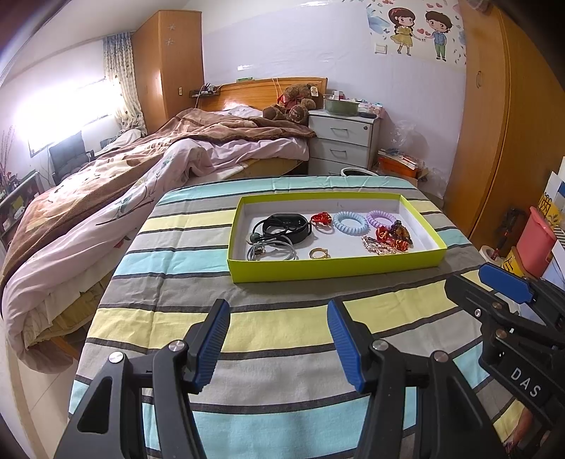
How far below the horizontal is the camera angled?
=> Around 36 deg
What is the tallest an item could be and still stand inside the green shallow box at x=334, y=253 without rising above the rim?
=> Around 0.030 metres
